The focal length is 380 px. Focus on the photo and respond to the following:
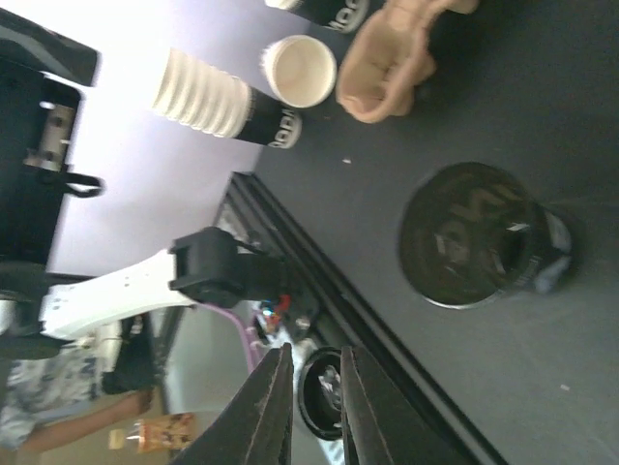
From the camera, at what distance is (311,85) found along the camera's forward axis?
523 mm

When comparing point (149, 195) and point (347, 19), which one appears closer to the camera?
point (347, 19)

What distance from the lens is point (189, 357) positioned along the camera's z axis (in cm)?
81.0

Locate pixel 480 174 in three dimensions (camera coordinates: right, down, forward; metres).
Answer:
(0.107, -0.036, 0.231)

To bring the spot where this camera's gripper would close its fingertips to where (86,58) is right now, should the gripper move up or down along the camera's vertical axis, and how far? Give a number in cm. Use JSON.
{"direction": "up", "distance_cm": 11.8}

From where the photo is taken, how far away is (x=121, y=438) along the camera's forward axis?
2.244 ft

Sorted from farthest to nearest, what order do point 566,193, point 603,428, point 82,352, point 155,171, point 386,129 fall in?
point 82,352
point 155,171
point 386,129
point 566,193
point 603,428

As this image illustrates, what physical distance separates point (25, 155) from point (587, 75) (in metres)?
0.361

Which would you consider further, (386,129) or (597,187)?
(386,129)

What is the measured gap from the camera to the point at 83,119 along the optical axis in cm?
62.2

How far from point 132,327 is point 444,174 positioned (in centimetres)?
137.7

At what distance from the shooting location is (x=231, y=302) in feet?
1.556

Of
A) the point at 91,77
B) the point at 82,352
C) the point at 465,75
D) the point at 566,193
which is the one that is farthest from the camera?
the point at 82,352

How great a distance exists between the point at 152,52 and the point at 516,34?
1.315ft

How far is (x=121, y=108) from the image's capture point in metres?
0.631

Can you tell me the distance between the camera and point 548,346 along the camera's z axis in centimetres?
25.4

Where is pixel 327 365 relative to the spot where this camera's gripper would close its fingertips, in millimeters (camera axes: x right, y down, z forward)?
(21, 111, 317)

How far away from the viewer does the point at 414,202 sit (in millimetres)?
252

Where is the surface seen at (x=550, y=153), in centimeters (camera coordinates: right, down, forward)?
(17.8, -5.8, 27.2)

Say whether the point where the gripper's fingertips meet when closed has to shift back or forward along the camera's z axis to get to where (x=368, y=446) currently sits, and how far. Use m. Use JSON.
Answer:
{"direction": "back", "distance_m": 0.034}

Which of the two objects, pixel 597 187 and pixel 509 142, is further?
pixel 509 142

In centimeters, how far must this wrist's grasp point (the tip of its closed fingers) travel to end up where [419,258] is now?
17.8

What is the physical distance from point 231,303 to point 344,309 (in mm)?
146

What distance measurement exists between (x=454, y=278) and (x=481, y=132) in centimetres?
14.1

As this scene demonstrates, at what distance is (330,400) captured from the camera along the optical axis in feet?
1.331

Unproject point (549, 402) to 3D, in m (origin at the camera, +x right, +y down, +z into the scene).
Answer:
(0.162, 0.112, 0.248)

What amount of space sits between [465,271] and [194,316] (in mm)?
672
